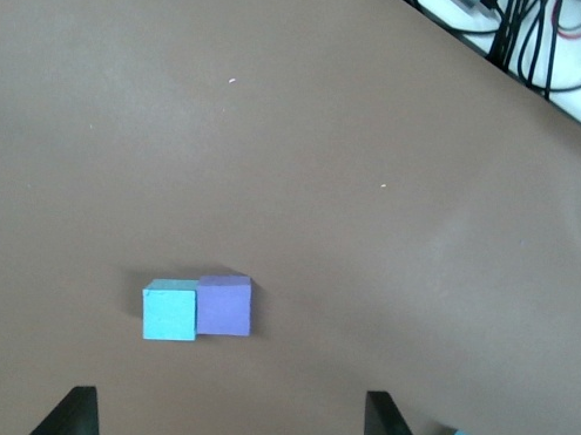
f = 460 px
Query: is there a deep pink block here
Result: no
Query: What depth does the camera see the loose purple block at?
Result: ~0.513 m
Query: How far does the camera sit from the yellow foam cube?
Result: yellow foam cube not visible
